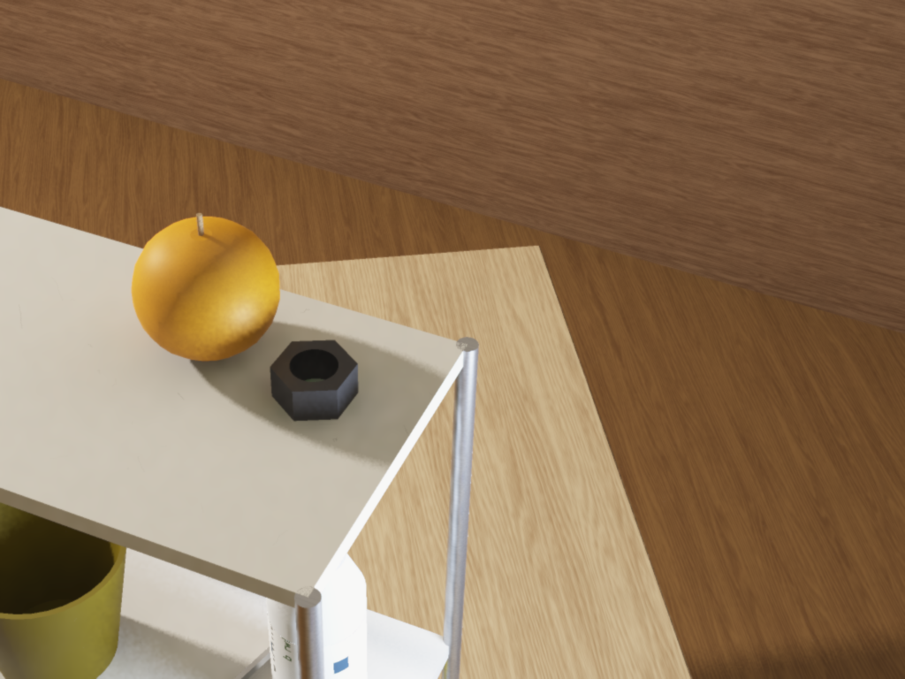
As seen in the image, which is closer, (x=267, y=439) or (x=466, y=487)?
(x=267, y=439)

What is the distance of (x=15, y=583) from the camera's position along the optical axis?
784mm

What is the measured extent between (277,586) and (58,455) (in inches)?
4.55

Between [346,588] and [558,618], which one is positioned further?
[558,618]

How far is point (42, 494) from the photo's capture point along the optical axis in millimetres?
580

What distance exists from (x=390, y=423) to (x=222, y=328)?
0.264 ft

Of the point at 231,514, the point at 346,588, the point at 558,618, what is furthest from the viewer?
the point at 558,618

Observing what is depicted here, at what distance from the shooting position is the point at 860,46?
2.62 metres

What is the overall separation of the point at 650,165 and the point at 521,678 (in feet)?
5.93

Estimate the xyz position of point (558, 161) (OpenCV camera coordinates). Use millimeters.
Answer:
(219, -369, 3041)

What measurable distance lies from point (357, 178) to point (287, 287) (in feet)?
5.29

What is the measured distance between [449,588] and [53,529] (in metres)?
0.21

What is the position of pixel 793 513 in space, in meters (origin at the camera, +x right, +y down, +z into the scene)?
(0.595, 0.303, 2.563)

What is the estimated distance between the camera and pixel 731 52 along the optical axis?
2.73 m

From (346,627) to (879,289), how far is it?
7.880 ft

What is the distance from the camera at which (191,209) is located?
3.19 meters

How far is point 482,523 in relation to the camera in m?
1.44

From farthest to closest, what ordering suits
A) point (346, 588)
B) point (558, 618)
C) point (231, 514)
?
1. point (558, 618)
2. point (346, 588)
3. point (231, 514)

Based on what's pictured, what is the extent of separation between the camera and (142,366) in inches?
25.19

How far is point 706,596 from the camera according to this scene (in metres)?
2.42

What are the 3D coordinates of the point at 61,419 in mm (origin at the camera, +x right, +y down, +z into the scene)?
(-163, 33, 613)

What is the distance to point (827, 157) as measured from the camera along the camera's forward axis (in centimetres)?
278.1
